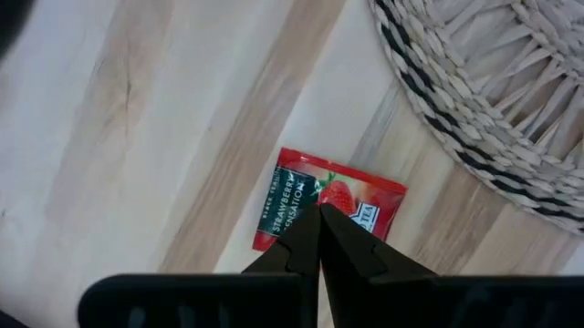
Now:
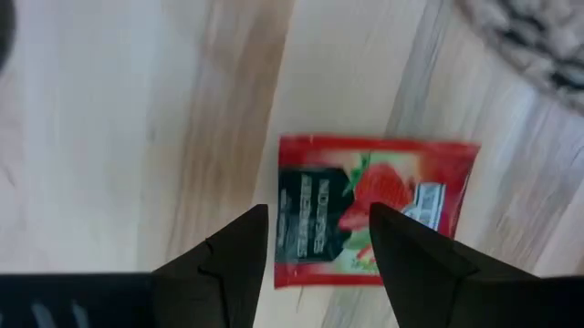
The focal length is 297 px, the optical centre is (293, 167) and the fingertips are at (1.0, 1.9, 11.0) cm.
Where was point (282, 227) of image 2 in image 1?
[268, 205]
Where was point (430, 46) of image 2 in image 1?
[386, 116]
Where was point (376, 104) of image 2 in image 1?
[345, 142]
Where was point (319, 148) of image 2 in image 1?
[304, 162]
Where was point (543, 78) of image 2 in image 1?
[456, 154]
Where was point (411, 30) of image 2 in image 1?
[375, 105]
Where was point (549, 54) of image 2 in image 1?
[459, 140]
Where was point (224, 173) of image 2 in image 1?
[243, 160]
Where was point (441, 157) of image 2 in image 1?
[379, 189]
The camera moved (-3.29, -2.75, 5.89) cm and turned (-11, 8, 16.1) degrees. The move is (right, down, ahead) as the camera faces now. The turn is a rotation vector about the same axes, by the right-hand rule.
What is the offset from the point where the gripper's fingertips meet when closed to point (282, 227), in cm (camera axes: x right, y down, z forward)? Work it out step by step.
In image 1: (268, 205)
Lens distortion: small
Corrected for the turn = (268, 205) rotated by (11, -8, -16.1) degrees = (230, 160)
Parallax in y = 160 − 227 = -67 px
Pixels from centre = 160 − 167 = -7 px
Depth = (focal length × move down − pixels from centre × move ahead) / parallax = (297 × (-2.75) − (-7) × 5.89) / (-67) = (-816.75 − (-41.23)) / (-67) = -775.52 / (-67) = 11.6 cm
Right of the camera = (x − centre x) × depth / focal length = (282 − 293) × 11.6 / 297 = -0.4 cm
Down from the camera = (y − centre y) × depth / focal length = (227 − 167) × 11.6 / 297 = 2.3 cm
From the fingertips = (right, down, depth) − fingertips = (-0.4, 2.3, 11.6) − (1.0, 1.9, 11.0) = (-1.4, 0.4, 0.6) cm
Would the fingertips close on that exact spot? yes
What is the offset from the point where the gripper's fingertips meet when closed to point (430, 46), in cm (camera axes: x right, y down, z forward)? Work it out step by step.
In image 1: (386, 116)
Lens distortion: small
Corrected for the turn = (386, 116) rotated by (11, -8, -16.1) degrees = (320, 38)
Parallax in x = 320 − 430 = -110 px
Pixels from centre = 320 − 293 = 27 px
Depth = (focal length × move right − pixels from centre × move ahead) / parallax = (297 × (-3.29) − 27 × 5.89) / (-110) = (-977.13 − 159.03) / (-110) = -1136.16 / (-110) = 10.3 cm
Right of the camera = (x − centre x) × depth / focal length = (430 − 293) × 10.3 / 297 = 4.8 cm
Down from the camera = (y − centre y) × depth / focal length = (46 − 167) × 10.3 / 297 = -4.2 cm
From the fingertips = (right, down, depth) − fingertips = (4.8, -4.2, 10.3) − (1.0, 1.9, 11.0) = (3.8, -6.1, -0.7) cm
Would the fingertips close on that exact spot? no
